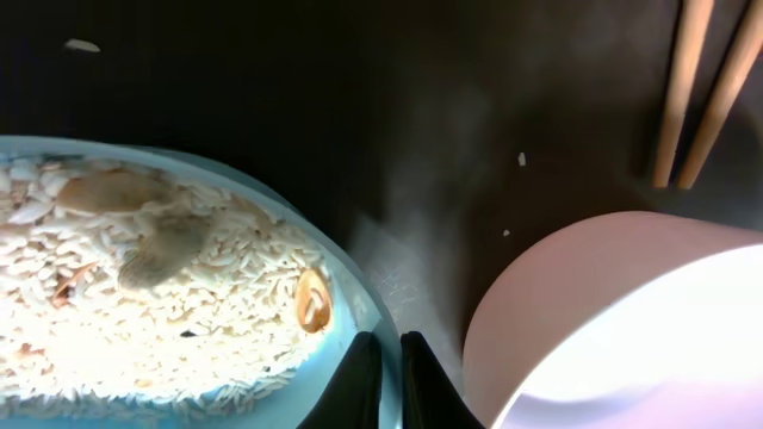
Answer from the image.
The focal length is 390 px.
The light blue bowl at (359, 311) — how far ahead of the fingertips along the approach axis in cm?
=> 1.2 cm
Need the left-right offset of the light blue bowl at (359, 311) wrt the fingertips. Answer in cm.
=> 0.6 cm to the left
